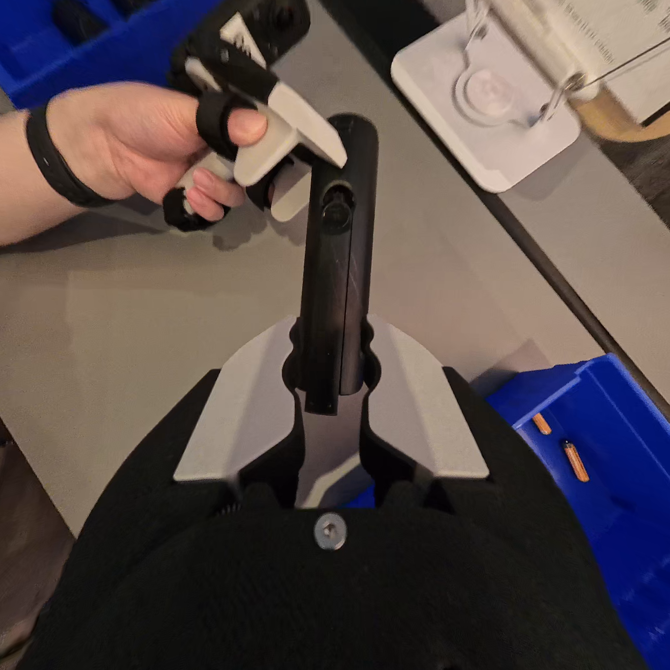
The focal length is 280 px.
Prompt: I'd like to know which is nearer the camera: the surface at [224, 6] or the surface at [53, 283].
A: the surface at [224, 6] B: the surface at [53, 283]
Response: A

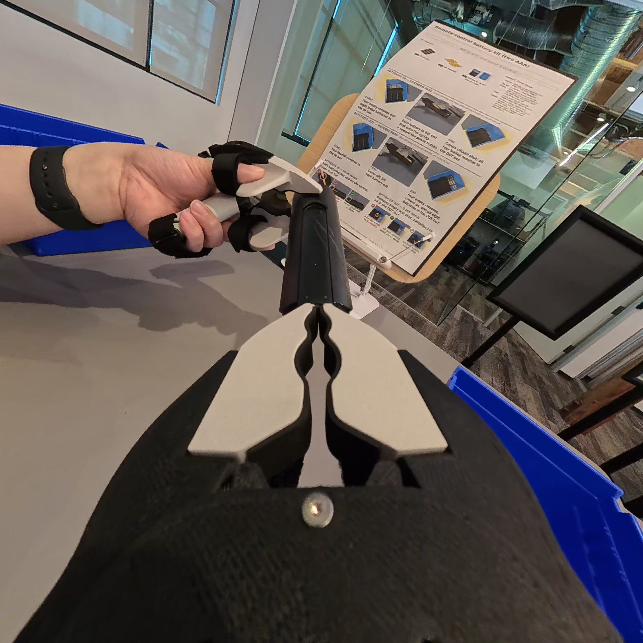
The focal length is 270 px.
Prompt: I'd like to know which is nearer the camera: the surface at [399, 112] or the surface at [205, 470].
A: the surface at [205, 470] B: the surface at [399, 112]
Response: A

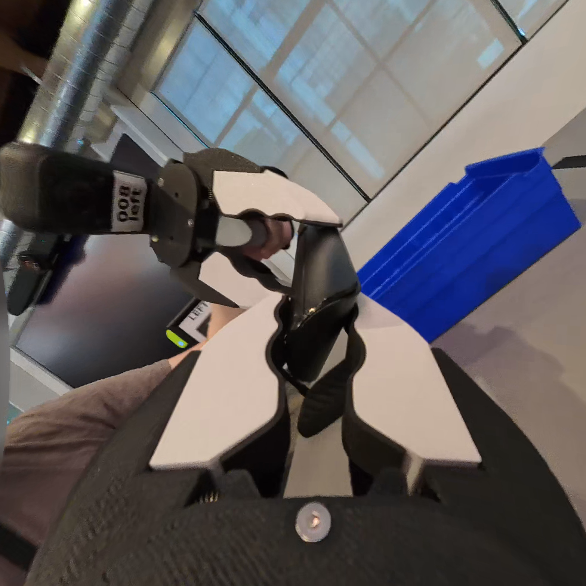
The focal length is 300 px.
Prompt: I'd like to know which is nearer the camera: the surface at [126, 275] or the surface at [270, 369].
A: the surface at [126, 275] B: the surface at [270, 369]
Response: B

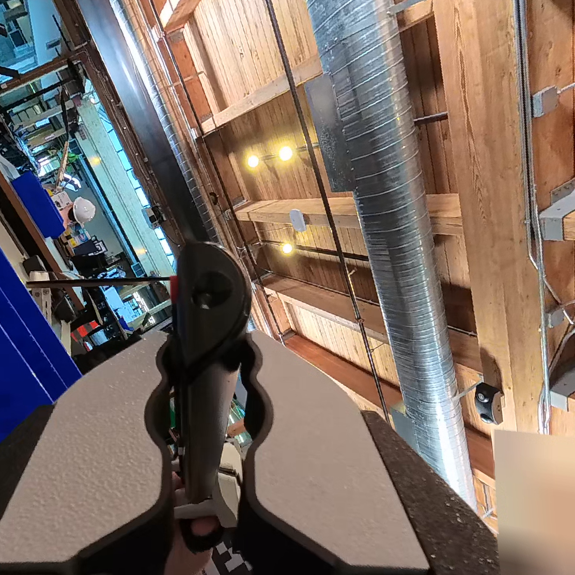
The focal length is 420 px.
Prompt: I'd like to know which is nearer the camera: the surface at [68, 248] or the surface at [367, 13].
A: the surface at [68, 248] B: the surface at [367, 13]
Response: B

